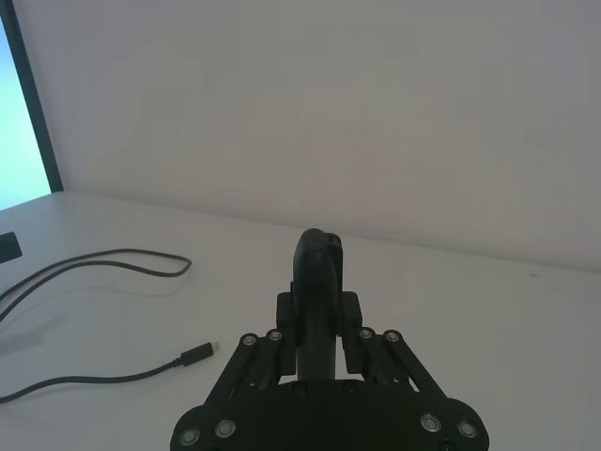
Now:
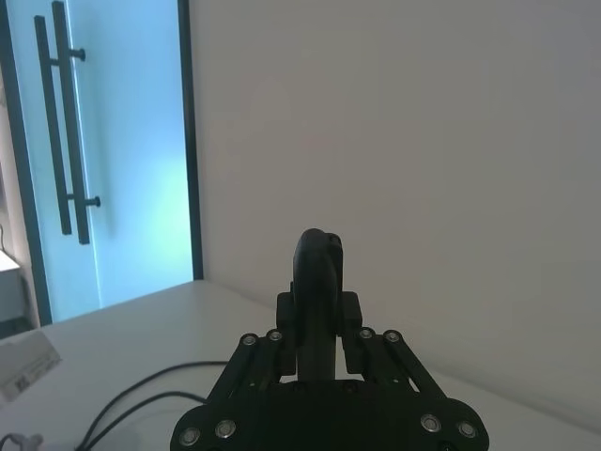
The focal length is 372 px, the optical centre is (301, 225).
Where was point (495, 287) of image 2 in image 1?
[339, 152]
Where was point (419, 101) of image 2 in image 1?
out of view
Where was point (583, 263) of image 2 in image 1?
[397, 123]
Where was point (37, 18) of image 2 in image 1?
out of view
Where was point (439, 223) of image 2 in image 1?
[293, 101]
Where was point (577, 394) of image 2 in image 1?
[395, 222]
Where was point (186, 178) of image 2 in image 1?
[16, 76]
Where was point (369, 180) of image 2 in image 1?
[229, 66]
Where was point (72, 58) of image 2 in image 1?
out of view
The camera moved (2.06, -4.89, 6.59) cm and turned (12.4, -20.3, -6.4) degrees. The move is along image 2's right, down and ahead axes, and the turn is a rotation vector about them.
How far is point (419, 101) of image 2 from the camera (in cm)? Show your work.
Match in image 1: out of view, so can't triangulate
Estimated depth: about 45.9 cm
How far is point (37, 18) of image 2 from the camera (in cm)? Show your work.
Match in image 1: out of view, so can't triangulate
Estimated depth: about 122.9 cm
